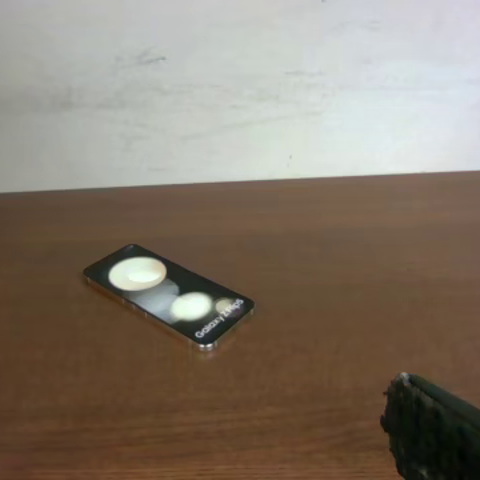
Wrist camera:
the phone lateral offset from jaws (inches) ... left by 0.2
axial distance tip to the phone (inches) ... 9.8
